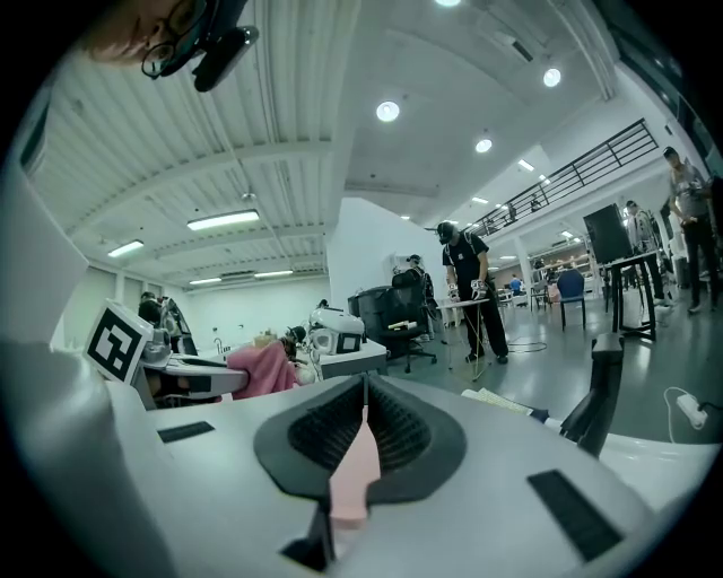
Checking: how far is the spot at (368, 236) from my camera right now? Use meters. 3.70
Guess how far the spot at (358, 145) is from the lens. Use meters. 3.82
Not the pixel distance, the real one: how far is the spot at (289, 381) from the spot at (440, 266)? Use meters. 4.80
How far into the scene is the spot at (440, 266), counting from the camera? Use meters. 4.43
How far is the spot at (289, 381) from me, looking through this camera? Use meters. 0.21
